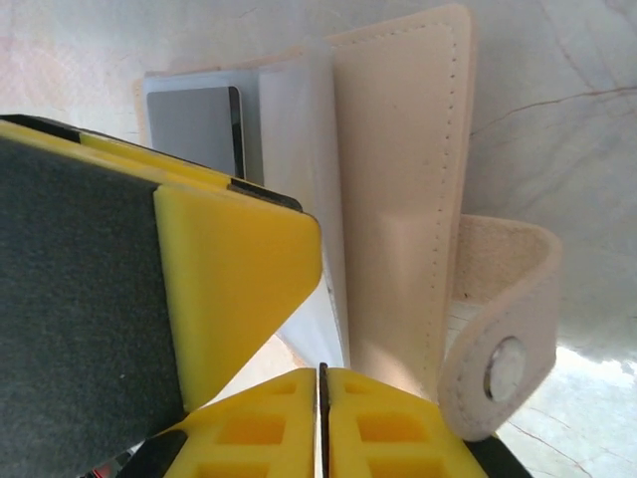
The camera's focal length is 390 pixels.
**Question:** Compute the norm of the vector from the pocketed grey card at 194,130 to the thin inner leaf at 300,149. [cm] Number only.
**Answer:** 5.4

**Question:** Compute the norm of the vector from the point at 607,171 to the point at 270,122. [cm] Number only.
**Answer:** 8.8

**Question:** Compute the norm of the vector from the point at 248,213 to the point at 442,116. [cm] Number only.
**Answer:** 6.0

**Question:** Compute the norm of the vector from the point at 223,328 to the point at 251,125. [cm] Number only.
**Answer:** 8.2

